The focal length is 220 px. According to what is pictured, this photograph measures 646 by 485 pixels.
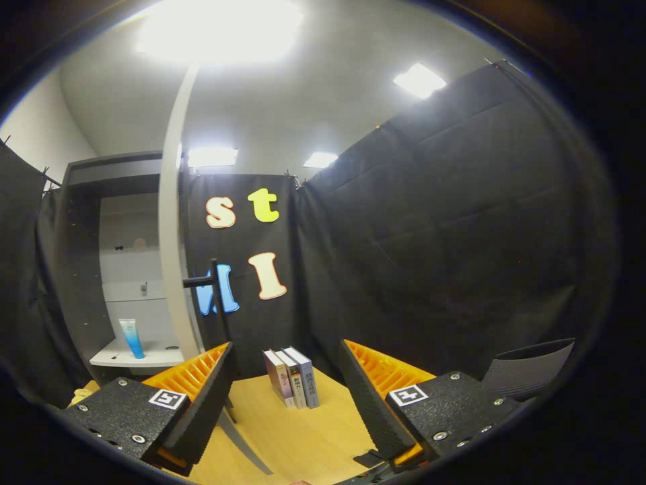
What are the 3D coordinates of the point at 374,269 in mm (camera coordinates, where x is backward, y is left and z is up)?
(-949, -229, -134)

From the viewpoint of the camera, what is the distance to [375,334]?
2.984 feet

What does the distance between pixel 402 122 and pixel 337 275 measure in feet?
2.988

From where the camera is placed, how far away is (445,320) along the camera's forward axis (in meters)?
0.633

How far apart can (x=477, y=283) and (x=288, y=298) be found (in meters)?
1.046

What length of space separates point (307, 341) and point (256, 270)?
2.007ft

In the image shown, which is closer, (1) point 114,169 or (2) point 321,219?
(1) point 114,169

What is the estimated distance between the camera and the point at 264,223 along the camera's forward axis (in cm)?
139.5

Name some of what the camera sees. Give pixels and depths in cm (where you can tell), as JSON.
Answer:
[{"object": "table", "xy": [297, 438]}, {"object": "shelf", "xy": [155, 357], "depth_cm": 35.6}, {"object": "cabinet", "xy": [86, 269]}]

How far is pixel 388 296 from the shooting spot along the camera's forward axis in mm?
872

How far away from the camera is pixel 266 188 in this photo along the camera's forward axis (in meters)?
1.489

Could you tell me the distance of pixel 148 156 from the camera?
1.287 feet

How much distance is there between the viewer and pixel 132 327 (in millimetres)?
329

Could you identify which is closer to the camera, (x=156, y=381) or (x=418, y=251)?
(x=156, y=381)

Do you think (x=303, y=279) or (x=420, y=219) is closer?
(x=420, y=219)

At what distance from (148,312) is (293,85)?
7.183 ft

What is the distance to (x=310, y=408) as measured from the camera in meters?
0.529

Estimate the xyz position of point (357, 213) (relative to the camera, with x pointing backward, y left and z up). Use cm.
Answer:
(-104.3, -16.9, 15.7)
